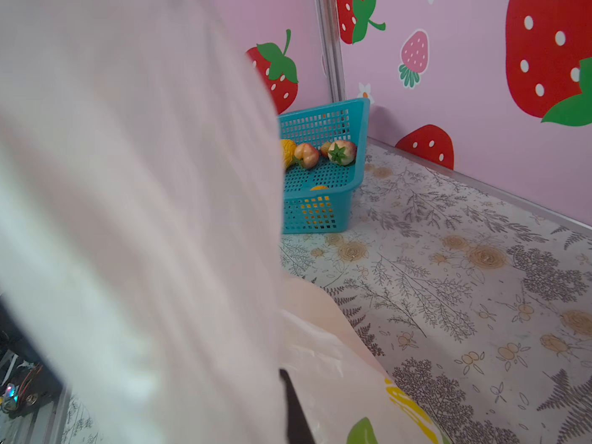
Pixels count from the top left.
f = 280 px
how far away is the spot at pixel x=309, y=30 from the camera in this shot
71.8 centimeters
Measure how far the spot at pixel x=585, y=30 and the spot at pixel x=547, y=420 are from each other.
39.0 centimeters
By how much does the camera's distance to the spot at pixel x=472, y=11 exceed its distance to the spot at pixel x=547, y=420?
18.3 centimeters
